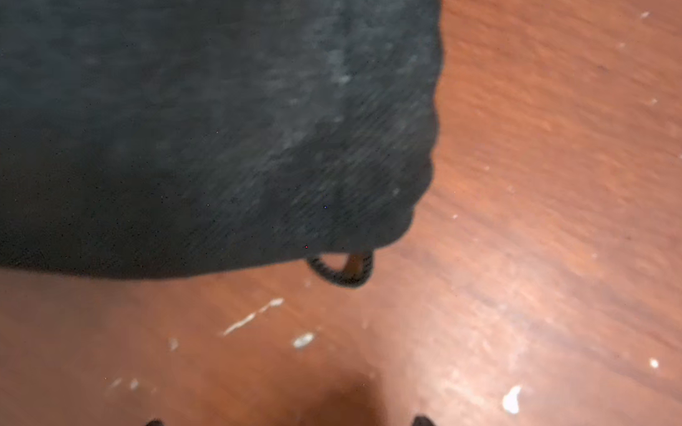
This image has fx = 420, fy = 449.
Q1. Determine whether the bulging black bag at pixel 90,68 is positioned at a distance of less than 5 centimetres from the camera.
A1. no

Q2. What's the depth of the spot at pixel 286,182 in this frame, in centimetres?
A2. approx. 10.9 centimetres

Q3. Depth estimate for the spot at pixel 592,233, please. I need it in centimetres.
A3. approx. 12.3 centimetres

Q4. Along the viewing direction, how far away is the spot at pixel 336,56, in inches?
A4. approx. 4.4 inches

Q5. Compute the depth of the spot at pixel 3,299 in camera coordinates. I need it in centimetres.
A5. approx. 11.3 centimetres

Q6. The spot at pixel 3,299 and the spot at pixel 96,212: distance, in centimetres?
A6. approx. 4.2 centimetres

